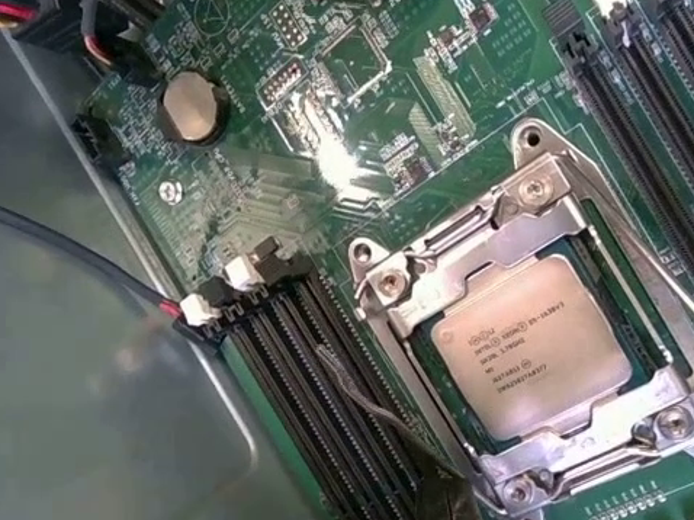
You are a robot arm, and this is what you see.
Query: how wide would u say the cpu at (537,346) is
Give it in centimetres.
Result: 4.3 cm
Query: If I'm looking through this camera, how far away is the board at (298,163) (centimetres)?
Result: 17.0 cm
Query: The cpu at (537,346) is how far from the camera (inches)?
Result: 5.9 in
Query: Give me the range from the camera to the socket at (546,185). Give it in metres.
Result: 0.141 m
